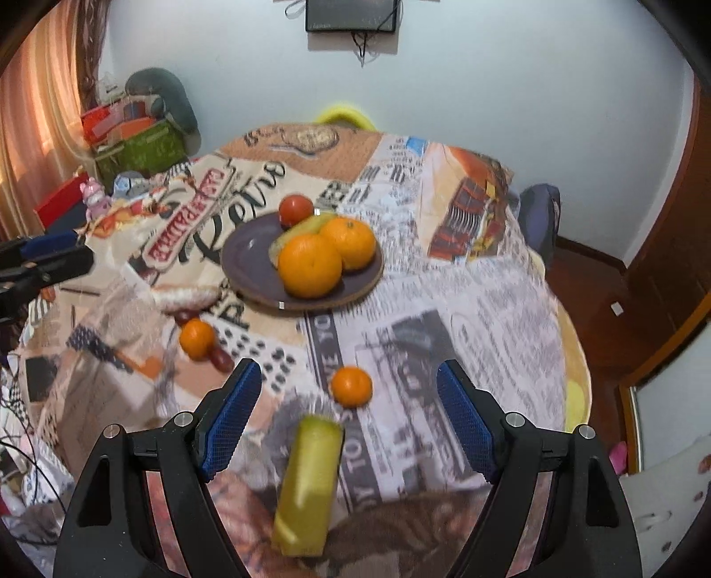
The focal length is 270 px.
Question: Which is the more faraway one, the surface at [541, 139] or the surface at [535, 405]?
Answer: The surface at [541, 139].

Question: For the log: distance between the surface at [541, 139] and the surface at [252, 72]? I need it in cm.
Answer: 150.0 cm.

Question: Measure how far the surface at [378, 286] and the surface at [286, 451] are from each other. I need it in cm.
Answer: 19.6 cm.

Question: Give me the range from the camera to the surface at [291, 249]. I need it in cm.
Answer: 25.9 cm.

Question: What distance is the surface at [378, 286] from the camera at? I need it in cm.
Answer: 30.7 cm.

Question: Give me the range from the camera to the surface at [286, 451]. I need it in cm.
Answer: 18.9 cm.

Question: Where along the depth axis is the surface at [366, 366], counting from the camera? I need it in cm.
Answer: 24.8 cm.

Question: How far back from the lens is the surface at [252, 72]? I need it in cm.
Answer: 99.6 cm.

